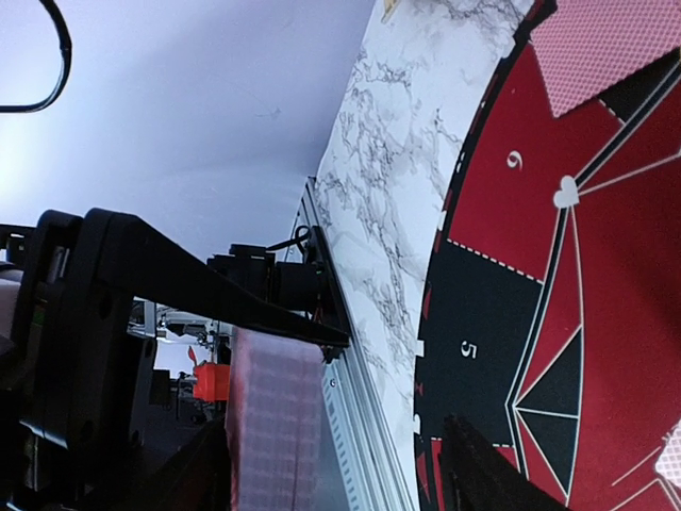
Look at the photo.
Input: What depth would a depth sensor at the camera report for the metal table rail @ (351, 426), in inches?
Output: About 14.0 inches
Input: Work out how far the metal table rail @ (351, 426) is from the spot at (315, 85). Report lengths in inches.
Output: About 18.1 inches
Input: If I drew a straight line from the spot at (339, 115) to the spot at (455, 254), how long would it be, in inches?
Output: About 13.1 inches
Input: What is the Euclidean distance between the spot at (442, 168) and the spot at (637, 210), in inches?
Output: About 6.3 inches
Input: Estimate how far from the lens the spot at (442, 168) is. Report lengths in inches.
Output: About 10.3 inches
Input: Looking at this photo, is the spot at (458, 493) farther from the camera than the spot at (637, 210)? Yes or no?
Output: No
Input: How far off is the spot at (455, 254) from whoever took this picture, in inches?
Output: About 9.2 inches
